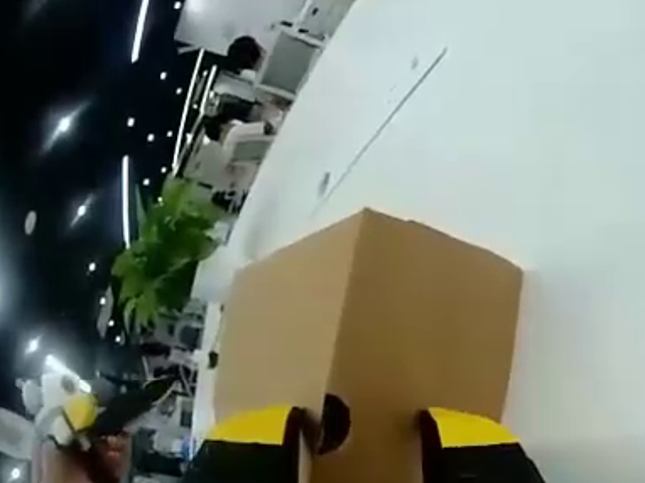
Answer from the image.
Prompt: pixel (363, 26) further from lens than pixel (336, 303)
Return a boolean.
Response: true

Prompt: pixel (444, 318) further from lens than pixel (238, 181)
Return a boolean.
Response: false

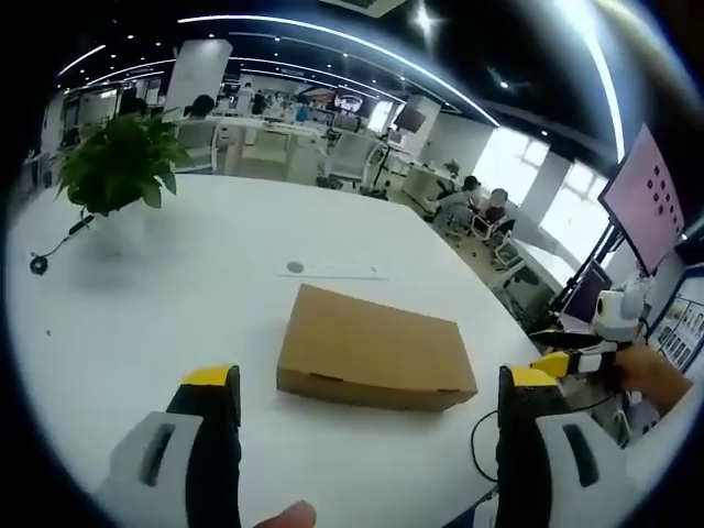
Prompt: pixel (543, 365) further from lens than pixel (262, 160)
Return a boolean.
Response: false

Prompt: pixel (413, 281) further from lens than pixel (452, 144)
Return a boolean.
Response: false

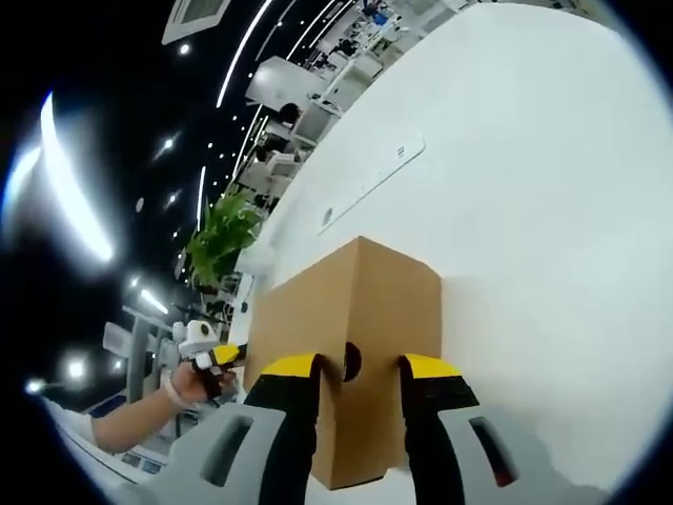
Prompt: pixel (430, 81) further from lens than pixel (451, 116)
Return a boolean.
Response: true

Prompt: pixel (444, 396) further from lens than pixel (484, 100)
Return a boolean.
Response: false

